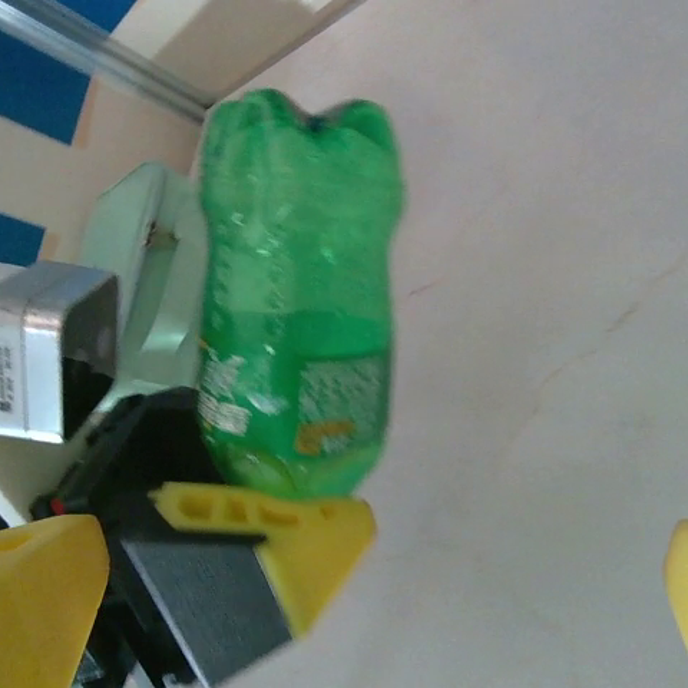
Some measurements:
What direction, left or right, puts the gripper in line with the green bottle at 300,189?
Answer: left
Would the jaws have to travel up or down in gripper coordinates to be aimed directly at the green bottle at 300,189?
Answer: up
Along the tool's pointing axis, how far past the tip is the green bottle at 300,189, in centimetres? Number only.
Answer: 7.8
